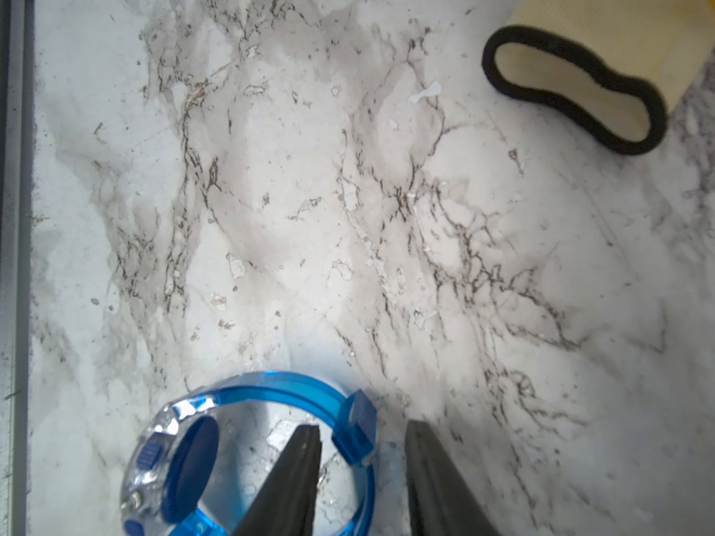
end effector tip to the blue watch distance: 5.4 cm
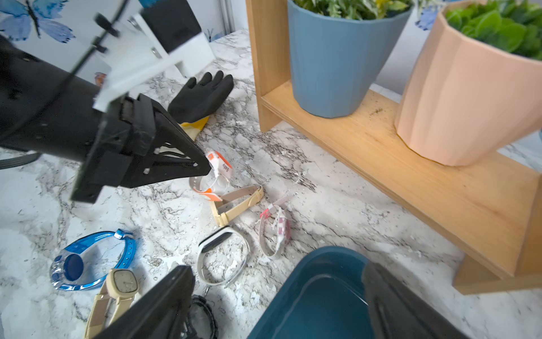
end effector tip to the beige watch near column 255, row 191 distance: 20.7 cm
